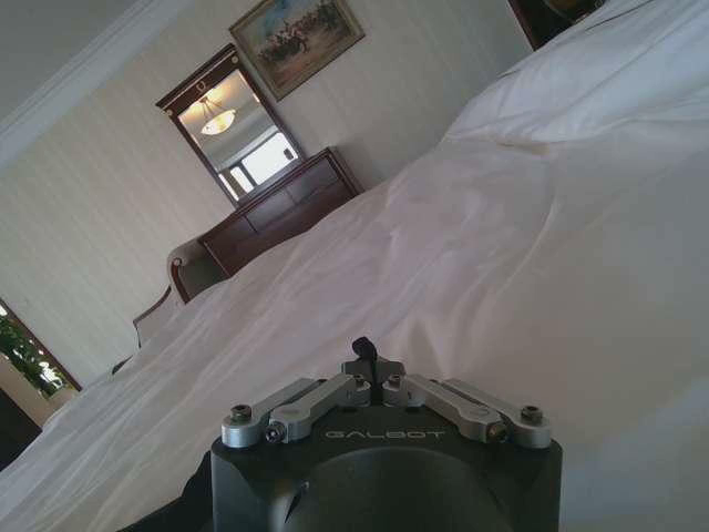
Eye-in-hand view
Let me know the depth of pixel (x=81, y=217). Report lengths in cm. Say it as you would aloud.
Three hundred fifty-seven centimetres.
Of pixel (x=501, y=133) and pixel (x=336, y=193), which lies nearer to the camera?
Pixel (x=501, y=133).
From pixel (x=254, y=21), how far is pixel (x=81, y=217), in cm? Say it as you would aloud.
Two hundred ten centimetres.
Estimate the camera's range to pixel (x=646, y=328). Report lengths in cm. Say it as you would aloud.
Seventeen centimetres.
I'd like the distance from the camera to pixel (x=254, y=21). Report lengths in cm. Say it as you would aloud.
Three hundred eight centimetres.
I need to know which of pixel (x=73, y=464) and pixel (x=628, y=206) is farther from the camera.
Pixel (x=73, y=464).
